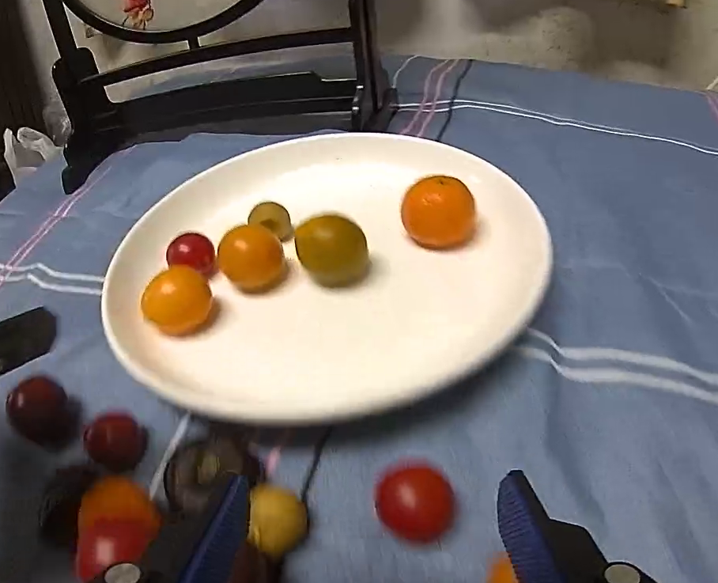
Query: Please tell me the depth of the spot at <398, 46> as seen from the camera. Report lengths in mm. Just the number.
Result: 1024
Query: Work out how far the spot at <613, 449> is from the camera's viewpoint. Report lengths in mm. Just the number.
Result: 182
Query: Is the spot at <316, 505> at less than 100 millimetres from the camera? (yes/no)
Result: No
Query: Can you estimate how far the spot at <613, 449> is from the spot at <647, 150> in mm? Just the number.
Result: 322
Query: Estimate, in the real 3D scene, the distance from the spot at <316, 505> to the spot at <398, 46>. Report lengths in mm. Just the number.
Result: 1071
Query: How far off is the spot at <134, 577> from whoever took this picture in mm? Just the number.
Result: 67
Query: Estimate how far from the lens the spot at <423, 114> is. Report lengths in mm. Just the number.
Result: 469
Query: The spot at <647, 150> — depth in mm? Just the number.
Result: 380
